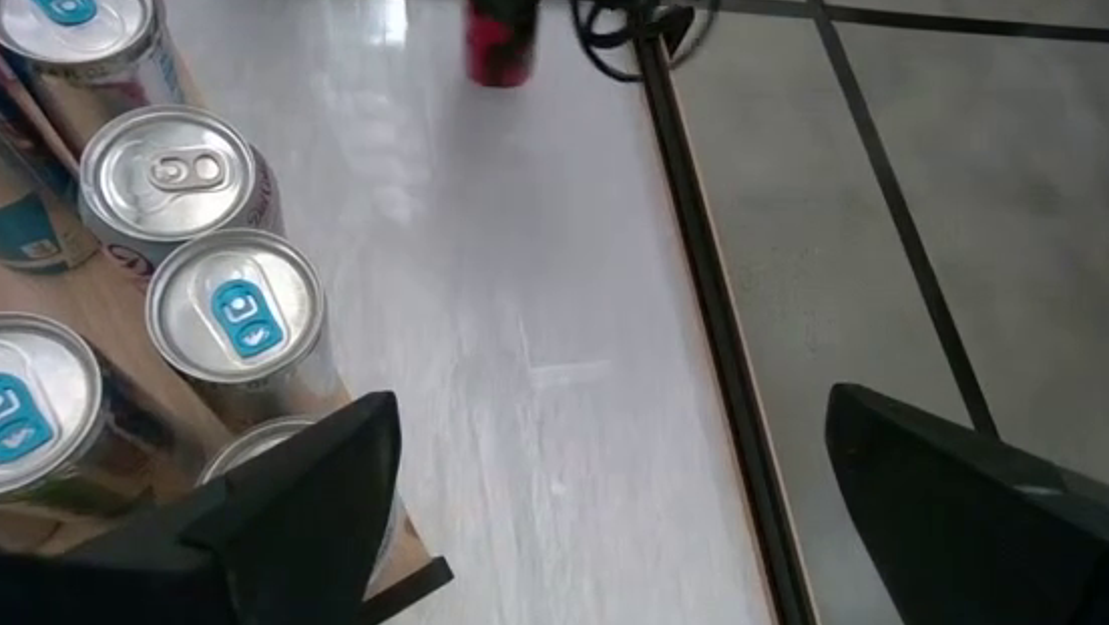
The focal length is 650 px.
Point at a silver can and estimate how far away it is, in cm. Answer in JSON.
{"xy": [71, 19], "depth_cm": 22.1}
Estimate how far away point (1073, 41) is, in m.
2.470
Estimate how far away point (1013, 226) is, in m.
2.004
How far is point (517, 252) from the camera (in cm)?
55.2
